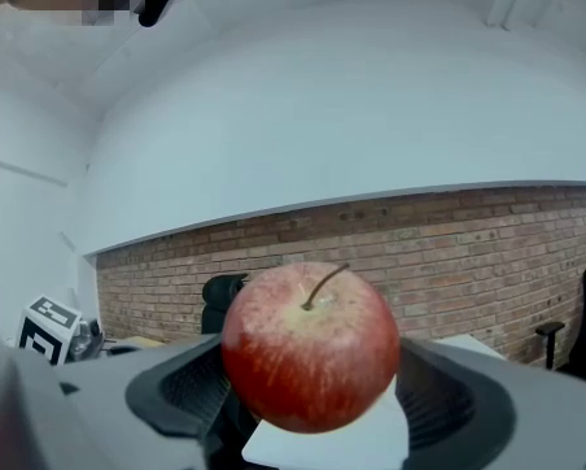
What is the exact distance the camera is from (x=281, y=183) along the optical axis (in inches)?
33.78

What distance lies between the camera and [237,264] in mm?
1030

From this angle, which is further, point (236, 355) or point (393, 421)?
point (393, 421)

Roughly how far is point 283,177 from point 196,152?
0.554 metres

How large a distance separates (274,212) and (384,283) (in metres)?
0.597

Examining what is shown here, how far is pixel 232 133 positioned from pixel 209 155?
16.7cm

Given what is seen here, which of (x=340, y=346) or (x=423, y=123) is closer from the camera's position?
(x=340, y=346)

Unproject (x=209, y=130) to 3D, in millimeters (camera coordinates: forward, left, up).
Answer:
(1011, 474, 580)

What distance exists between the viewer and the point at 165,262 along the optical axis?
3.917ft

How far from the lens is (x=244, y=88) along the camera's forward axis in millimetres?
991

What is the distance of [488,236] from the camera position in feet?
2.229

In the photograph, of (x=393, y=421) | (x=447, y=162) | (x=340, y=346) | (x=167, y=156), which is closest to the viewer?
(x=340, y=346)

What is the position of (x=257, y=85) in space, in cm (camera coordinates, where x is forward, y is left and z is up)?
(97.3, 22.0, 84.2)

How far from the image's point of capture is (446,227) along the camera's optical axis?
753 mm

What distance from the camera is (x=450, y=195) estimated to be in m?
0.764

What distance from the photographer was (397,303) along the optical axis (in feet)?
2.532

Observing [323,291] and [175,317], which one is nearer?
[323,291]

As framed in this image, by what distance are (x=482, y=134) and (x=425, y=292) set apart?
83.2 cm

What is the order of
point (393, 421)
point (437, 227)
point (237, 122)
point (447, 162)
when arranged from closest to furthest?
point (393, 421) < point (447, 162) < point (437, 227) < point (237, 122)

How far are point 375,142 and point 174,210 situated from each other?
1066mm

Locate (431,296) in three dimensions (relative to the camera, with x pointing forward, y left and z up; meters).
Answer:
(0.730, -0.620, -0.277)

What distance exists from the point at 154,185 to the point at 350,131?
3.747 feet

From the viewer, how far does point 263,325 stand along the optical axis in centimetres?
6.3
